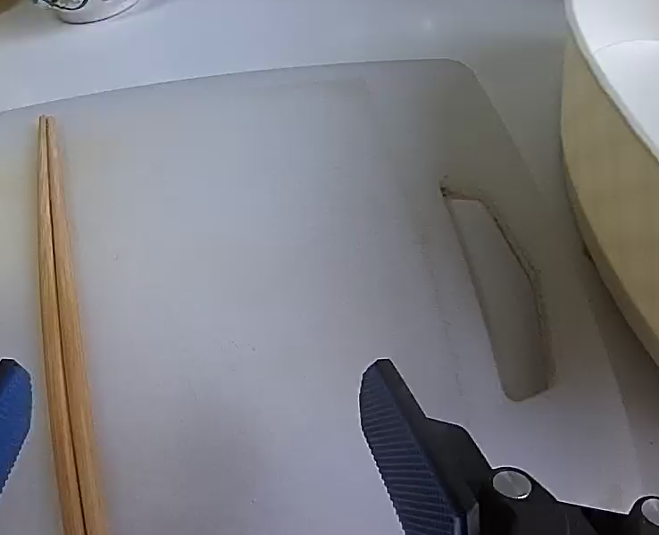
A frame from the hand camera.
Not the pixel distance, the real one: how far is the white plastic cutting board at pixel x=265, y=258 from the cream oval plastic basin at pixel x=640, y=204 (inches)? 5.3 inches.
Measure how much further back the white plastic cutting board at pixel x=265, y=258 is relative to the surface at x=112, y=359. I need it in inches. 1.0 inches.
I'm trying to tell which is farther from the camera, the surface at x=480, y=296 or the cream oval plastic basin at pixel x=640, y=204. The surface at x=480, y=296.
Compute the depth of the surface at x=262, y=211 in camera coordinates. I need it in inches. 8.4 inches.
